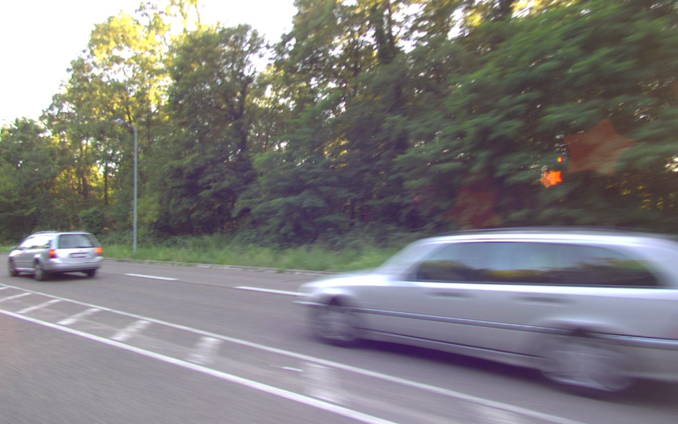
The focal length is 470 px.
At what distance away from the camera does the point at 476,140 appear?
1666cm

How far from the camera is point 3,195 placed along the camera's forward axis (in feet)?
143

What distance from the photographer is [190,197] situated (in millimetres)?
33551

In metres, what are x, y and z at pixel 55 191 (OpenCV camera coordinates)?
(-34.90, -2.43, 55.56)

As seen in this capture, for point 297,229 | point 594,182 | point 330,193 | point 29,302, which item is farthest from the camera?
point 297,229

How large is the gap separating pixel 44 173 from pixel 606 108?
49.0m

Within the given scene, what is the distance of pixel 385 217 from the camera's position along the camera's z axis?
2381 centimetres

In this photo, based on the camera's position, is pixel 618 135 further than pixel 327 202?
No

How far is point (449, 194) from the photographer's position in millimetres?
19205

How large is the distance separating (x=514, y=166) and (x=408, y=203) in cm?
660

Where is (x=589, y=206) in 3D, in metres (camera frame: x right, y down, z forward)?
(8.27, -0.17, 16.33)

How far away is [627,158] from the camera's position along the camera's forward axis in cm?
1365

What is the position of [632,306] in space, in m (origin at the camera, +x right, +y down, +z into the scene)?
(2.30, 0.73, 3.88)

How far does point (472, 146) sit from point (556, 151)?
254 centimetres

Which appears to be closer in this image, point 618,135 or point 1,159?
point 618,135

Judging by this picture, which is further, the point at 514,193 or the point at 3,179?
the point at 3,179

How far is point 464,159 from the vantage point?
668 inches

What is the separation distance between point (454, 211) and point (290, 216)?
339 inches

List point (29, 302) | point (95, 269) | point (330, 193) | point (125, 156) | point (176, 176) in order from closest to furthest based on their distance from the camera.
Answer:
point (29, 302), point (95, 269), point (330, 193), point (176, 176), point (125, 156)

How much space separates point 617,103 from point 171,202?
86.3 feet

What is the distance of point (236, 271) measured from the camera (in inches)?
681

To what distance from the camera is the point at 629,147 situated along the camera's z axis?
13813 mm

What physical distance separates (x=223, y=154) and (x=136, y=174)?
13.0 metres
